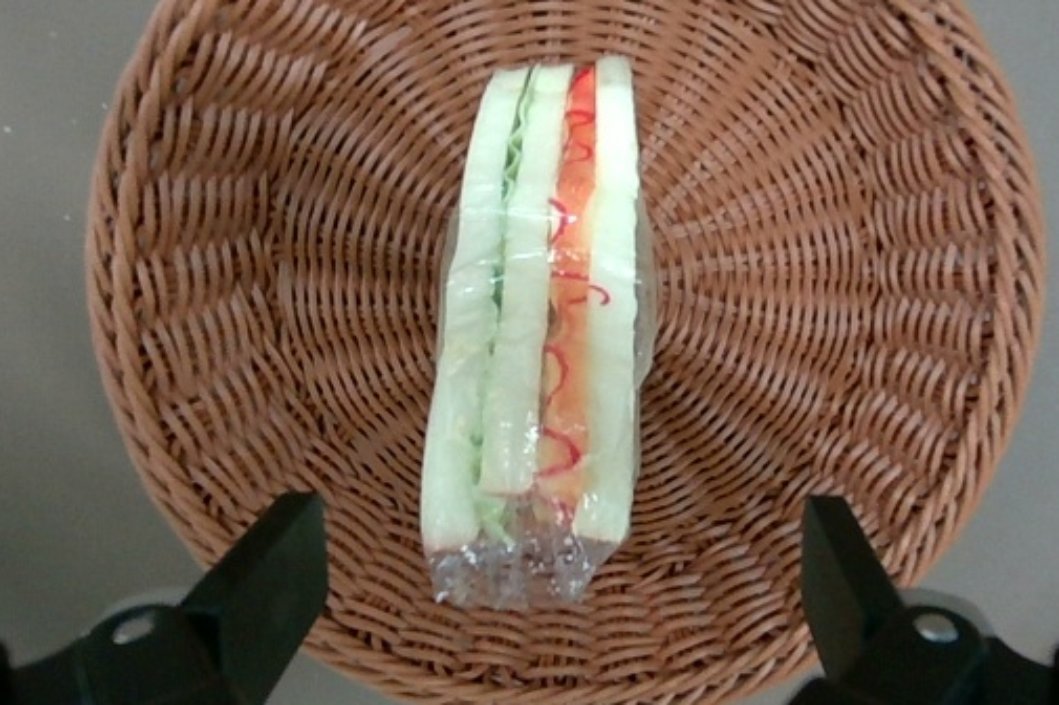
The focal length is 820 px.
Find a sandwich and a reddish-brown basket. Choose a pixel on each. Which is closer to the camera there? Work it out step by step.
Sandwich: at (535, 334), depth ≈ 20.0 cm
Reddish-brown basket: at (854, 259), depth ≈ 29.2 cm
Depths: 20.0 < 29.2
Closer: sandwich
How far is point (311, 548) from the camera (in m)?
0.142
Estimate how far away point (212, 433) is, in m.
0.271
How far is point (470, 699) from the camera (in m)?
0.270
